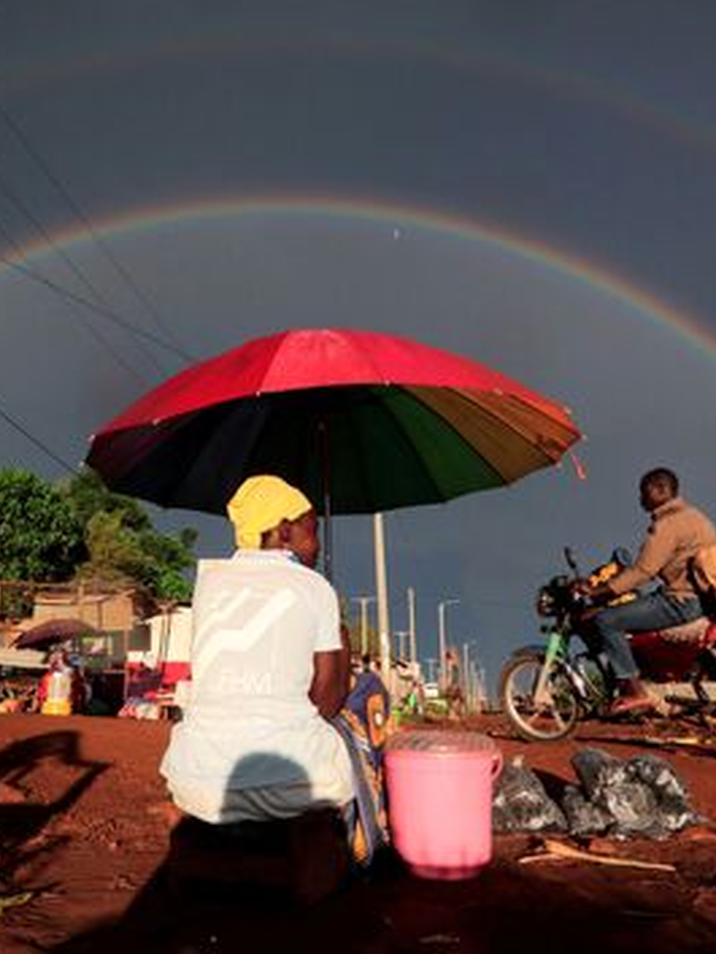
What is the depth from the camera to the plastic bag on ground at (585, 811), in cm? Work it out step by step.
Edges: (562, 789), (608, 832)
Physical size parallel to the image plane ~ 34.0 cm
Size in the image = sqrt((608 - 562)**2 + (832 - 789)**2) = 63 px
Focal length ~ 790 px
Depth = focal length * physical size / size in the image = 790 * 34.0 / 63 = 426.3 cm
